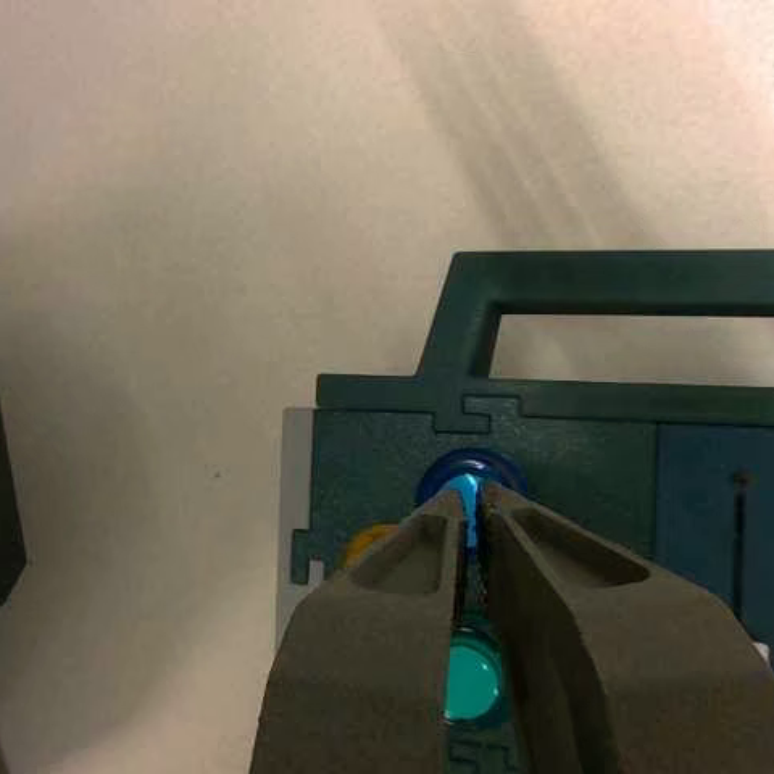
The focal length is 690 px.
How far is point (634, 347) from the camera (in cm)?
27.8
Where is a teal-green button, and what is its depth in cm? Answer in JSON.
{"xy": [473, 661], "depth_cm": 18.8}
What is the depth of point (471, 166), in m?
0.29
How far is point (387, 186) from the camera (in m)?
0.30
